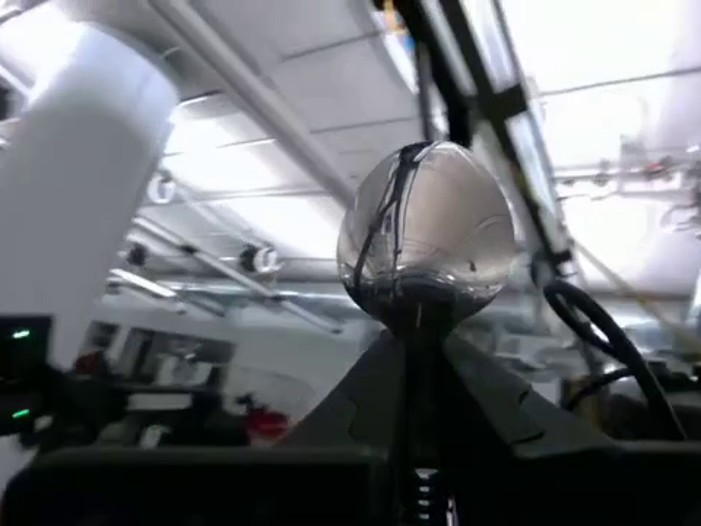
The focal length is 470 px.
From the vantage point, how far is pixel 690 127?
9.064 feet

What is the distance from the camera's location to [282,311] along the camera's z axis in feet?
21.553

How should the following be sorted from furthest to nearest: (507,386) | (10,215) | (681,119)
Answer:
(681,119) > (10,215) > (507,386)

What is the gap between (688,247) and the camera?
3861 millimetres

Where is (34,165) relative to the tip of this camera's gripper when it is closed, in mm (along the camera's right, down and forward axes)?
(-1682, -532, 2463)

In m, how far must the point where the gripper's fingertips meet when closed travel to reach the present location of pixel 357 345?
6.431

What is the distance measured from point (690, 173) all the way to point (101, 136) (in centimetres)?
380.4

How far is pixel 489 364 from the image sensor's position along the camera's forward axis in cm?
8.3

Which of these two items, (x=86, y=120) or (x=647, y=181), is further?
(x=647, y=181)

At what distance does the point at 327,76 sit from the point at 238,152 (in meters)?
1.298

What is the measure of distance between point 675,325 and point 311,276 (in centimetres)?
419.7

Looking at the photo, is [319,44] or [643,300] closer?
[319,44]

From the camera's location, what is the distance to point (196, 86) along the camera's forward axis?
10.954 feet

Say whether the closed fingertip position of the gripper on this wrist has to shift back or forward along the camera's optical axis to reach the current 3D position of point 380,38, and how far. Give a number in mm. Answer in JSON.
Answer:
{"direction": "forward", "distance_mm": 2569}

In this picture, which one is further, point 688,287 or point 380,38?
point 688,287

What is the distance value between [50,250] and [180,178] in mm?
2229

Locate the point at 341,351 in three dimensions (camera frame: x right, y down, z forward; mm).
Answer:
(-119, 1189, 6369)

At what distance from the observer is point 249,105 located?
3.195 m

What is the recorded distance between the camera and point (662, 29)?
2.234 metres

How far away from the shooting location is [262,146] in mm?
3891

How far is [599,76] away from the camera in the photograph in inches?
101.56

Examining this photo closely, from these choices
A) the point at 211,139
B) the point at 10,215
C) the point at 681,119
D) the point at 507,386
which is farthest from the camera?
the point at 211,139

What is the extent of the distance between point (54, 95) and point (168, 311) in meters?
4.115

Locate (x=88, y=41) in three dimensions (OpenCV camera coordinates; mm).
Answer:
(-1584, -1341, 2938)

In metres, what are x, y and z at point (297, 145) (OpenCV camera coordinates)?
(-0.389, -0.869, 3.530)

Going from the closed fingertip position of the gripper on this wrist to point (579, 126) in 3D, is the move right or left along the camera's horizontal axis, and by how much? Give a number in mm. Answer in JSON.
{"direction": "right", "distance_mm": 1463}

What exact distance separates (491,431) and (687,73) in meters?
3.123
